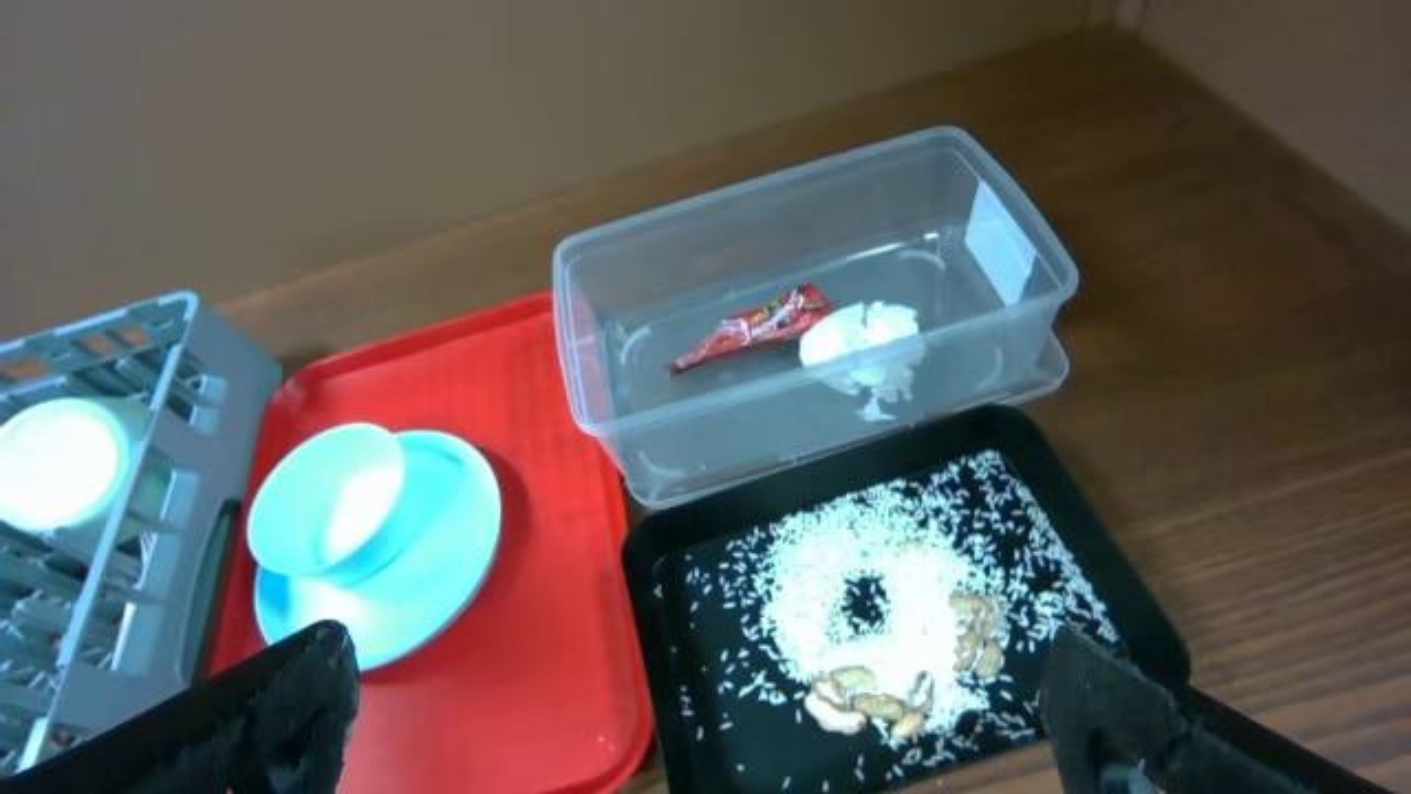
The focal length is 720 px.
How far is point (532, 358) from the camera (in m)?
0.604
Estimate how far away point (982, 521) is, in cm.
44.6
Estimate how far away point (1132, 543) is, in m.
0.420
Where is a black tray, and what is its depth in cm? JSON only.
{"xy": [781, 746], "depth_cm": 39.4}
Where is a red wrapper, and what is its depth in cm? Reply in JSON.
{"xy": [772, 323], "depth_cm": 55.3}
